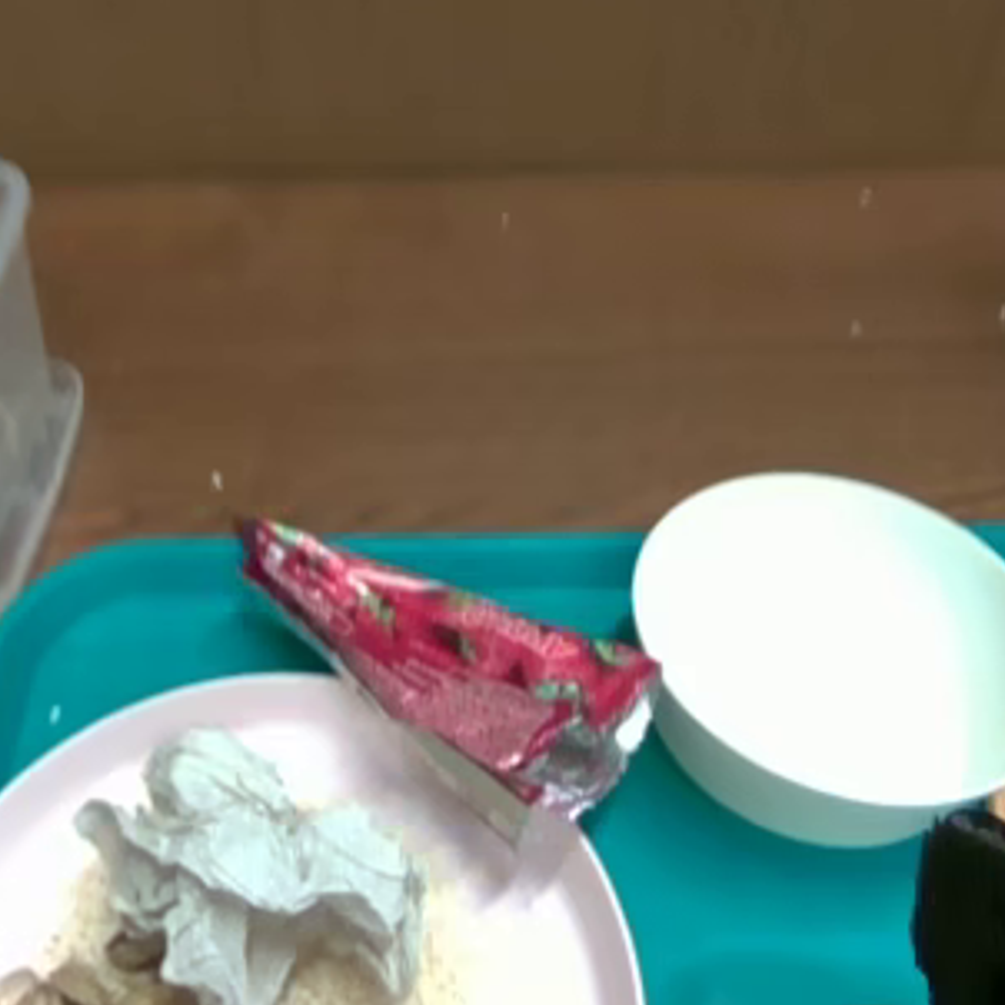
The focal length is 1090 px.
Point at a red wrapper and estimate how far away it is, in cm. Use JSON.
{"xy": [524, 693], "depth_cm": 28.2}
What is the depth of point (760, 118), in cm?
58.0
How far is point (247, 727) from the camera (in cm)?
32.5
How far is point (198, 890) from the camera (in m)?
0.244
